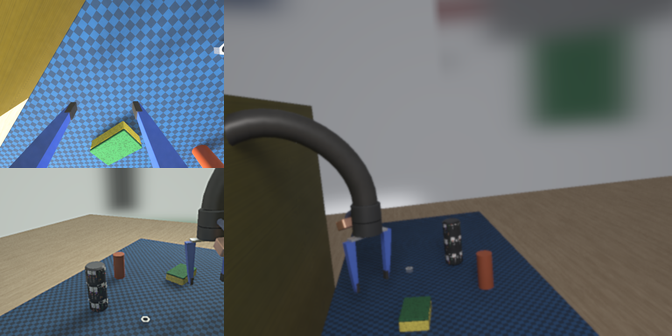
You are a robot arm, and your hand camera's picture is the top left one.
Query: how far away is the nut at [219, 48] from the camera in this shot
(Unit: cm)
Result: Depth: 16.0 cm.
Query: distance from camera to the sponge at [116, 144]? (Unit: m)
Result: Estimated at 0.216 m.
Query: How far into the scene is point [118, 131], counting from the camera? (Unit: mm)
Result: Roughly 211 mm from the viewpoint.
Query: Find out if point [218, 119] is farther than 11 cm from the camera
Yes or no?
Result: Yes.
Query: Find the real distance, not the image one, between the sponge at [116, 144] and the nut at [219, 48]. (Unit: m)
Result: ~0.247 m
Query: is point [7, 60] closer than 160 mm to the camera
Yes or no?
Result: No.
